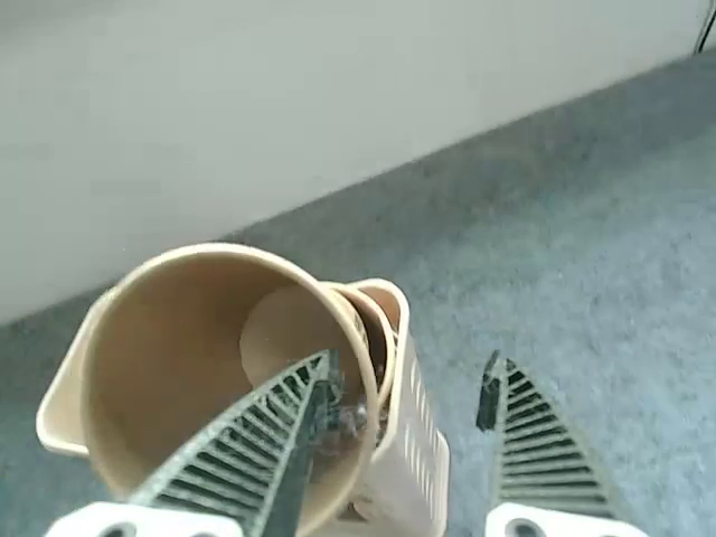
- distance from camera to the spot at pixel (693, 510) (cm)?
- The spot at pixel (693, 510) sits 26.7 cm from the camera.
- distance from camera to the spot at pixel (189, 151) (cm)?
- The spot at pixel (189, 151) sits 41.0 cm from the camera.
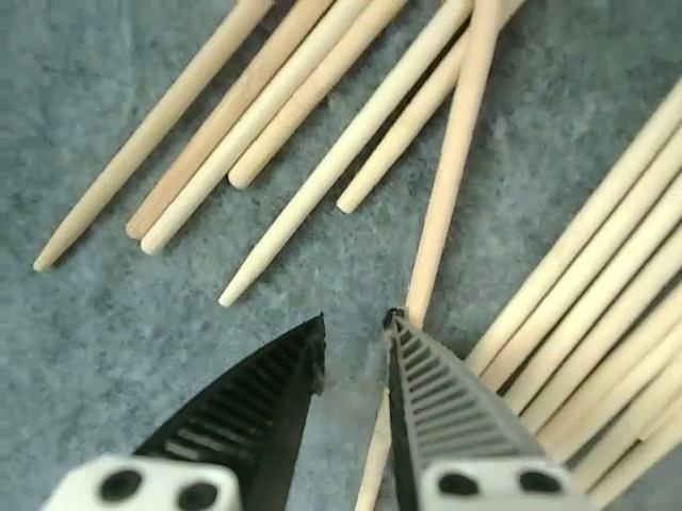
- distance from camera to the spot at pixel (359, 490) (cm)?
- The spot at pixel (359, 490) sits 15.2 cm from the camera.
- distance from camera to the spot at pixel (50, 477) (cm)?
- The spot at pixel (50, 477) sits 17.3 cm from the camera.
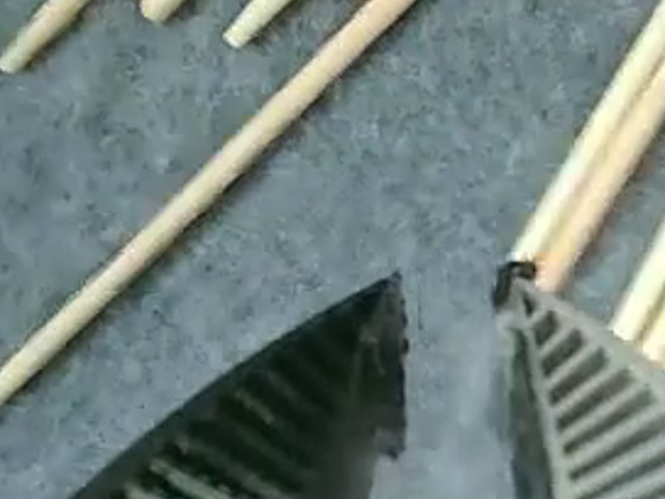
- distance from camera to the spot at pixel (133, 304) (cm)?
- The spot at pixel (133, 304) sits 25.3 cm from the camera.
- distance from camera to the spot at pixel (592, 284) (cm)?
- The spot at pixel (592, 284) sits 22.0 cm from the camera.
